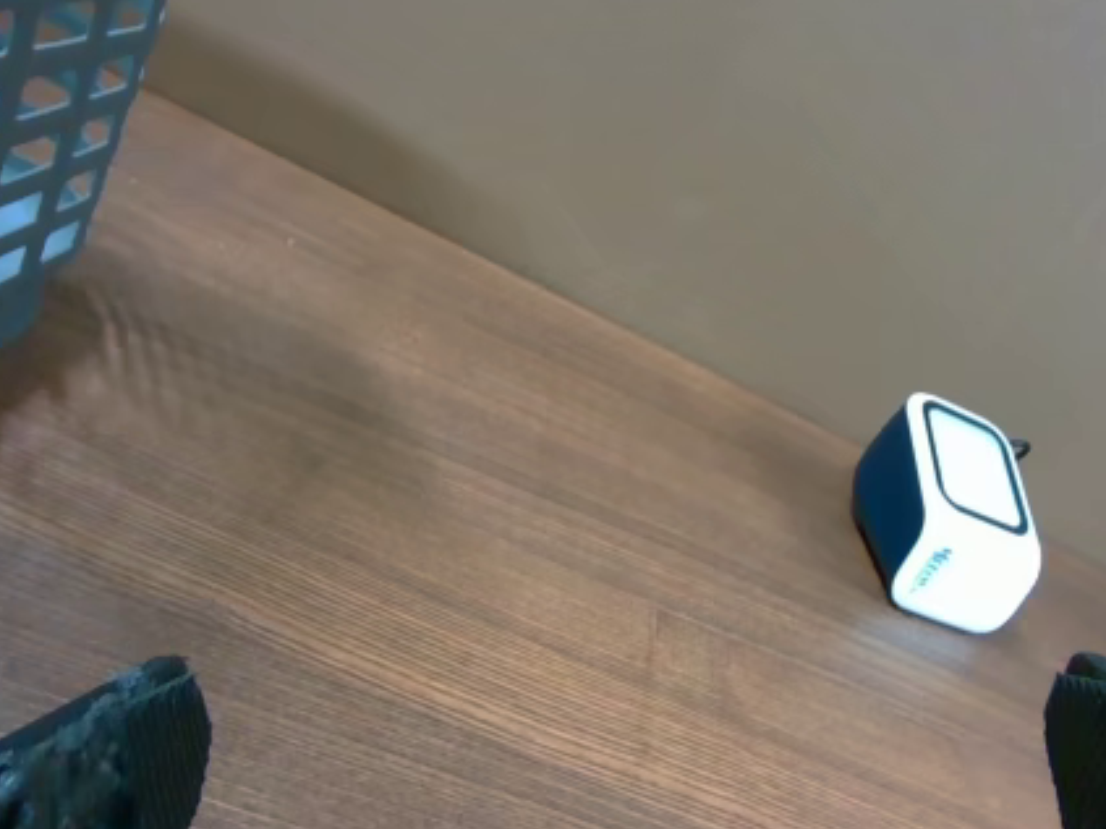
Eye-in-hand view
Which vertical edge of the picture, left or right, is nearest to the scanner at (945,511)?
right
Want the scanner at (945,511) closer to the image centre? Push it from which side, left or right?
right
